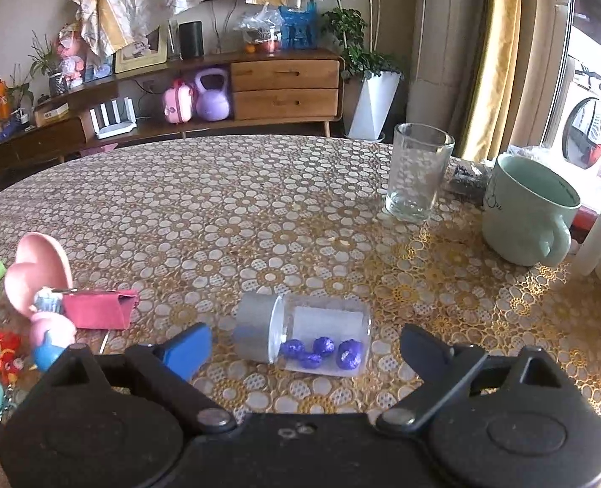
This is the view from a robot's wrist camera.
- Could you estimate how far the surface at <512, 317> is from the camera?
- It's about 191 mm away.
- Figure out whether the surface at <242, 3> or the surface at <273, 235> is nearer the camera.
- The surface at <273, 235>, it seems.
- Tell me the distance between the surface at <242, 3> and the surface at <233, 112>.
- Around 662 mm, point to point.
